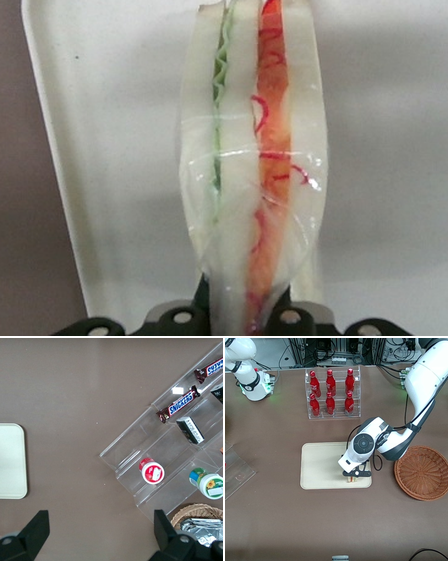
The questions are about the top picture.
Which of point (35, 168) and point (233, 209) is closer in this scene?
point (233, 209)

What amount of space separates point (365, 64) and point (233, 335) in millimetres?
147

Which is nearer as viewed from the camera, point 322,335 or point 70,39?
point 322,335

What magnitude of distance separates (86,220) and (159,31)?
0.352 ft

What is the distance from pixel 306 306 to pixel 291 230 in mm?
21

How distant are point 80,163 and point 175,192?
0.050 meters

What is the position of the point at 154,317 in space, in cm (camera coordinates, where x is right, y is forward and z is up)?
(-1.7, 12.7, -3.8)

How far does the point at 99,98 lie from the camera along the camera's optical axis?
0.780ft

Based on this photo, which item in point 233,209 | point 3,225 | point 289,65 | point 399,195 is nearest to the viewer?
point 233,209

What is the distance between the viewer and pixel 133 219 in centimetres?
26.2

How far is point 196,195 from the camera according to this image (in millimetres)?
146

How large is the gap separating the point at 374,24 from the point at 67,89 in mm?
150

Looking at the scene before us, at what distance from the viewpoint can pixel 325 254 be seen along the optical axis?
26.3 centimetres

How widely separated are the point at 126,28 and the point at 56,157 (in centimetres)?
7.1

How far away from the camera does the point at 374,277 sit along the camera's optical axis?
26.7 centimetres

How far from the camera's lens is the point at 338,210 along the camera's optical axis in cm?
25.2

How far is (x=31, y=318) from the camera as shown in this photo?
294mm

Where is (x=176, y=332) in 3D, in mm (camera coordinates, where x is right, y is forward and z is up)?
(-11, 117, -38)

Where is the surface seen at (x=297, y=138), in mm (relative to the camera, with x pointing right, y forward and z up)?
(23, 147, 9)

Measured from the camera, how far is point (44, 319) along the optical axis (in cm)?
29.3

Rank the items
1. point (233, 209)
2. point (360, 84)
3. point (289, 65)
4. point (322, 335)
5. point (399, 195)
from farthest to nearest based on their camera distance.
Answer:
point (399, 195)
point (360, 84)
point (289, 65)
point (233, 209)
point (322, 335)

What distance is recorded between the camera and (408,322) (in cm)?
27.7

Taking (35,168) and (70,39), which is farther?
(35,168)
